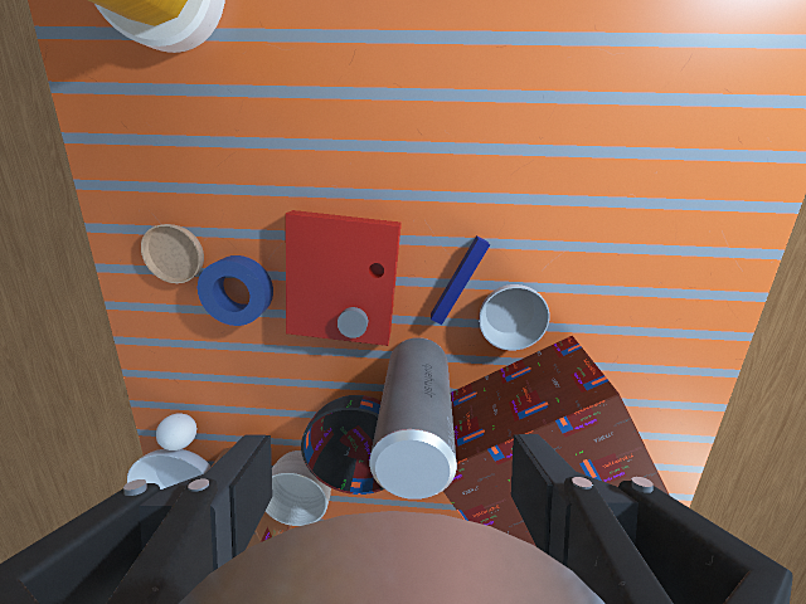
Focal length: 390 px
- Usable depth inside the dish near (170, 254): 7 mm
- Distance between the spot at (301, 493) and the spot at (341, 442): 90 mm
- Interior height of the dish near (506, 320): 18 mm
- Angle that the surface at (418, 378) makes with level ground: 90 degrees
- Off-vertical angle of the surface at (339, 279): 90 degrees
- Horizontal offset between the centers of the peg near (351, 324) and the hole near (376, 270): 49 mm
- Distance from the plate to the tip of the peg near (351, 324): 8 mm
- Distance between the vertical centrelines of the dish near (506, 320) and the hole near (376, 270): 118 mm
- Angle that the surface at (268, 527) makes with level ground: 90 degrees
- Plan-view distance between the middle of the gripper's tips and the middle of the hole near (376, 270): 33 mm
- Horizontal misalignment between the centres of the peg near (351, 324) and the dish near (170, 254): 164 mm
